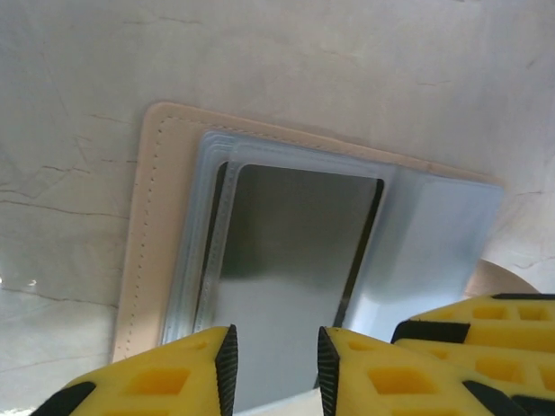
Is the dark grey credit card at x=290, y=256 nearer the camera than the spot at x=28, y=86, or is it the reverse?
The spot at x=28, y=86.
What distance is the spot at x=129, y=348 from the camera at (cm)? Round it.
~10 cm.
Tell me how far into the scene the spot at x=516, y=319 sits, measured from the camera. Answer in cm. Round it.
~11 cm.
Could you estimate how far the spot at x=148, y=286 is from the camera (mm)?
~98 mm.
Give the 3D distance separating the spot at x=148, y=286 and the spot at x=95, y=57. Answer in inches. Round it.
~2 in.
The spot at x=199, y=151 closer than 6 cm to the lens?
Nope.
